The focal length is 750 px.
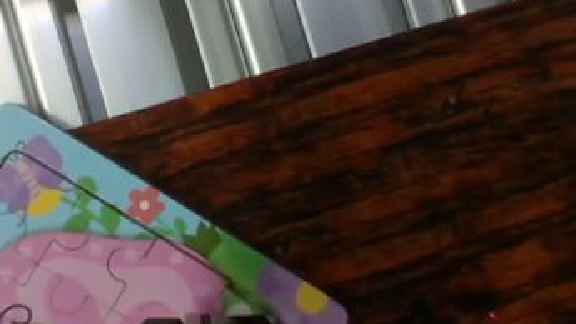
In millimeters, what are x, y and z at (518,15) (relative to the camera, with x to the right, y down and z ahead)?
(85, -55, 288)

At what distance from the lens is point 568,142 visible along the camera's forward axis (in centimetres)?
28.9

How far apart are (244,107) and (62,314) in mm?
99

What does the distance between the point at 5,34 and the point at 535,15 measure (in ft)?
0.649

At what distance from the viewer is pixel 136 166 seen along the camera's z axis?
275 millimetres

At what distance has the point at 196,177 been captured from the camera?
277 millimetres

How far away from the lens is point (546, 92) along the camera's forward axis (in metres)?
0.288

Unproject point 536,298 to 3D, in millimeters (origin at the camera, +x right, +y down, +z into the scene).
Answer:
(89, 49, 287)

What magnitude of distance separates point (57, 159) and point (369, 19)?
12.7 centimetres

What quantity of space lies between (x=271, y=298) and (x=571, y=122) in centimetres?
12.8

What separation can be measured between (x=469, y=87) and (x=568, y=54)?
0.126ft

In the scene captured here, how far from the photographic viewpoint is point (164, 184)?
0.276 meters

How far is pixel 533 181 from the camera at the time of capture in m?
0.287

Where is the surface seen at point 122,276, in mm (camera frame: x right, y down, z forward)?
(-59, 41, 269)

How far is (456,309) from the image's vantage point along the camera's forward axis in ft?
0.933

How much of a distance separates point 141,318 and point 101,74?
3.55 inches

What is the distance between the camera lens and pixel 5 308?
26.5 cm

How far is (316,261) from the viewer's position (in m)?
0.280
